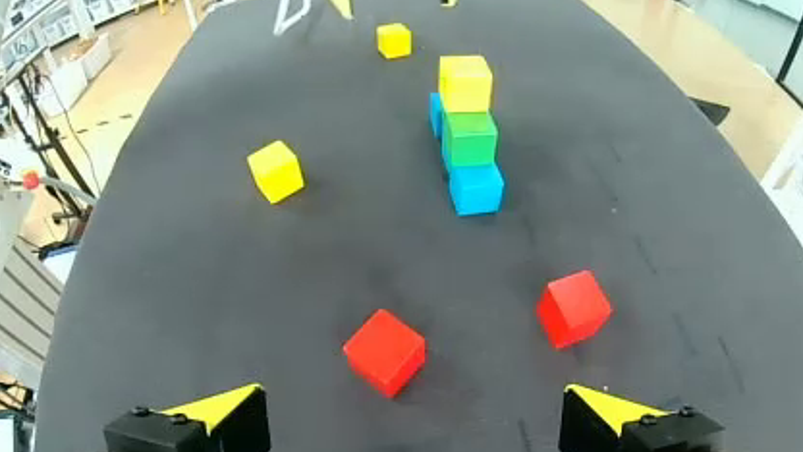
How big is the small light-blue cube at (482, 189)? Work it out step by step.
True size ≈ 3.6 cm
Edge pixels: (450, 192), (502, 188)
Apparent size = sqrt((502 - 450)^2 + (192 - 188)^2) = 52 px
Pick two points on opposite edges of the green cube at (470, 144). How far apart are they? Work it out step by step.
True size ≈ 3.6 cm
Edge pixels: (470, 113), (470, 165)
Apparent size = 165 - 113 = 52 px
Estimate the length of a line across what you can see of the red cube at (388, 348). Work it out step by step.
True size ≈ 3.4 cm
Edge pixels: (363, 378), (407, 327)
Apparent size = sqrt((407 - 363)^2 + (378 - 327)^2) = 67 px
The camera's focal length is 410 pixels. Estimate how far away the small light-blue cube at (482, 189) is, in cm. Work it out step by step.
Distance = focal length * true size / apparent size = 410 * 3.6 / 52 = 28.4 cm
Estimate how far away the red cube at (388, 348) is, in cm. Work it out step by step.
Distance = focal length * true size / apparent size = 410 * 3.4 / 67 = 20.8 cm
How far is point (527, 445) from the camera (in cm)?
19.7
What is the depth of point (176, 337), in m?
0.227
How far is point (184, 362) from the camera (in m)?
0.217
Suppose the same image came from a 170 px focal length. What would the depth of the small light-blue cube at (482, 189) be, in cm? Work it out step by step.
Distance = focal length * true size / apparent size = 170 * 3.6 / 52 = 11.8 cm
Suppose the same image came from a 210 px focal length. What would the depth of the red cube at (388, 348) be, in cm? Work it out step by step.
Distance = focal length * true size / apparent size = 210 * 3.4 / 67 = 10.7 cm
